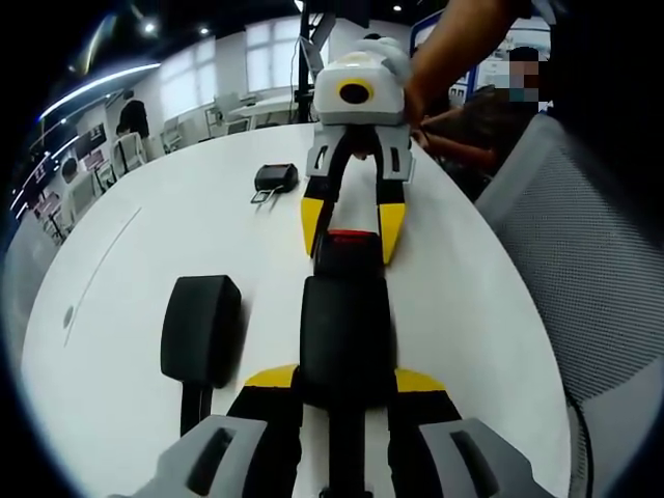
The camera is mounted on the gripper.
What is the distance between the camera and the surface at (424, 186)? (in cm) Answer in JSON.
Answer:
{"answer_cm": 28.1}
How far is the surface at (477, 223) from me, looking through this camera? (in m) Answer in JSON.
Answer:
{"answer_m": 0.227}
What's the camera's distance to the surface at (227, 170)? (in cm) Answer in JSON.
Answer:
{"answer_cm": 33.0}
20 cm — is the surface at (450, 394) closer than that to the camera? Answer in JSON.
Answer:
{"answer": true}
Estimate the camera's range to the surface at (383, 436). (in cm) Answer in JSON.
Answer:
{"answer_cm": 9.5}
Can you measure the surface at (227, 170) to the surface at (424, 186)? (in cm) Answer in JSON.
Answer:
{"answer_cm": 33.2}
